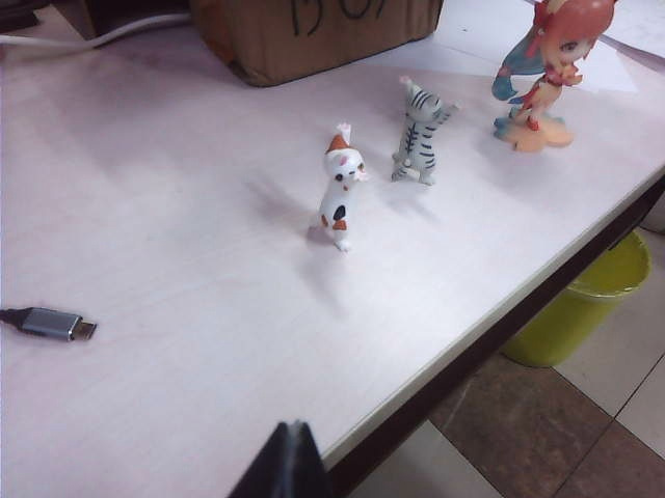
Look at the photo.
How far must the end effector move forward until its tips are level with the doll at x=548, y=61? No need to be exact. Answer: 9 inches.
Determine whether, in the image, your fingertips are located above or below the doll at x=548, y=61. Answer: Below.
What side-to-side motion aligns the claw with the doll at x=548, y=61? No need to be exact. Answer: Right 5 inches.
